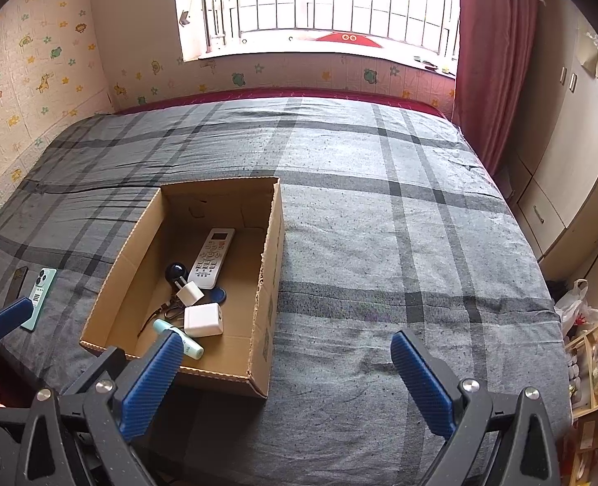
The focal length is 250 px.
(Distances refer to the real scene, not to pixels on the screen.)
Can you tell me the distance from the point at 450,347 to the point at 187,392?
37.2 cm

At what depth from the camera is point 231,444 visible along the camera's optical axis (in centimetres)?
22.5

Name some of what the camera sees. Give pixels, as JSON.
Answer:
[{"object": "cardboard box", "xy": [271, 261]}, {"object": "curtain", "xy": [496, 67]}]

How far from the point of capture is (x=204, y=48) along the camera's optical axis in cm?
117.2

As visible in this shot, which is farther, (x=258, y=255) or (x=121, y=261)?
(x=258, y=255)

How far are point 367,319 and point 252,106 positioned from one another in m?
0.85

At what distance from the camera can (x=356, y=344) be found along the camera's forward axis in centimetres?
32.0

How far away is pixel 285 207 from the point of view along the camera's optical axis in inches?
19.57

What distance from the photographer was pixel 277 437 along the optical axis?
23.4 centimetres

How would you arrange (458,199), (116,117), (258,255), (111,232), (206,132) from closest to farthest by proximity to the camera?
1. (258,255)
2. (111,232)
3. (458,199)
4. (206,132)
5. (116,117)

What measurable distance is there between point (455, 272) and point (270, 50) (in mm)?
1294

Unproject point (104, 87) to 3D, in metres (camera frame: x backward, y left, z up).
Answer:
(-1.084, 1.280, 1.083)

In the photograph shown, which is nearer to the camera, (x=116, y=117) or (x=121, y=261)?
(x=121, y=261)

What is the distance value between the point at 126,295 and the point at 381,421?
0.38 metres

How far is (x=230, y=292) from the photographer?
37.3 cm

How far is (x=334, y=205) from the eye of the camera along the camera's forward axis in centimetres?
50.6

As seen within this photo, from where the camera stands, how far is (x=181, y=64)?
42.41 inches

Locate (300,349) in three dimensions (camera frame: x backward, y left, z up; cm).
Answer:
(-31.6, -0.3, -14.1)
